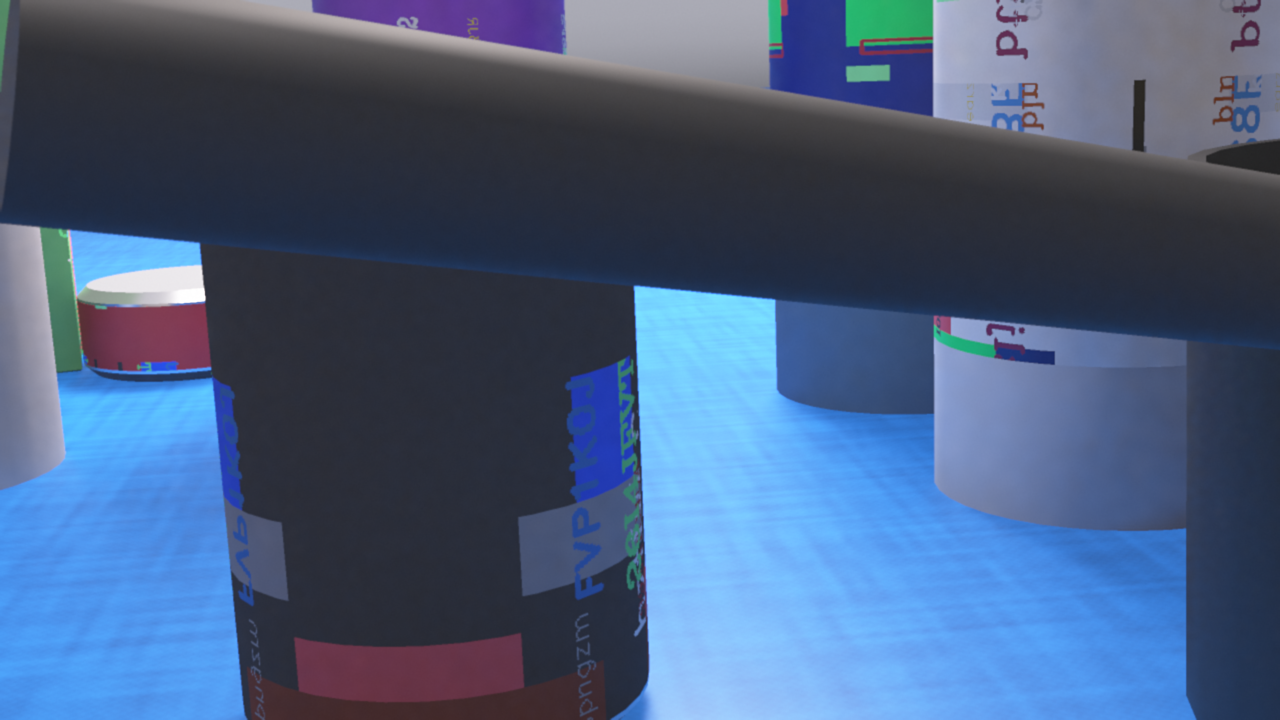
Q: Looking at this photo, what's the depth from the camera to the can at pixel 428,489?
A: 24 cm
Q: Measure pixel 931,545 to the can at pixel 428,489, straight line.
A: 16 cm
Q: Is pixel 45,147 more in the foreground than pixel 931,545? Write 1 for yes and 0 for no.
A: 1
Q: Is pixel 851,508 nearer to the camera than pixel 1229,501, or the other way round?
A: pixel 1229,501
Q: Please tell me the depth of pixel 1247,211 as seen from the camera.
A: 18 cm
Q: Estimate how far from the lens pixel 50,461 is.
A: 46 cm
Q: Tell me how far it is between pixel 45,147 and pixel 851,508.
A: 30 cm
